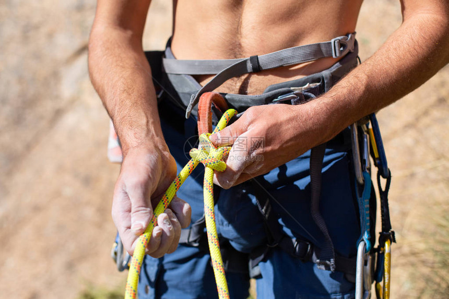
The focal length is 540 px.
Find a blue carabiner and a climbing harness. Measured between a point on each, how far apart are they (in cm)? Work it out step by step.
Blue carabiner: pixel (379, 147), depth ≈ 93.0 cm
Climbing harness: pixel (271, 225), depth ≈ 91.0 cm
Difference across the image ≈ 23.2 cm
Depth difference = 93.0 − 91.0 = 2.0 cm
Straight-line distance = √(difference across the image² + depth difference²) = √(23.2² + 2.0²) = 23.3 cm
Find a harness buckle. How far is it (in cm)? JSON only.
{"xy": [287, 97], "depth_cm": 83.8}
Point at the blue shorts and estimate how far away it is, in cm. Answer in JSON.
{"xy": [251, 225], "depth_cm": 91.7}
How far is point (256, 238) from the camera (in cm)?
92.4
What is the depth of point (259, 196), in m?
0.90
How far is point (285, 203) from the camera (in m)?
0.90
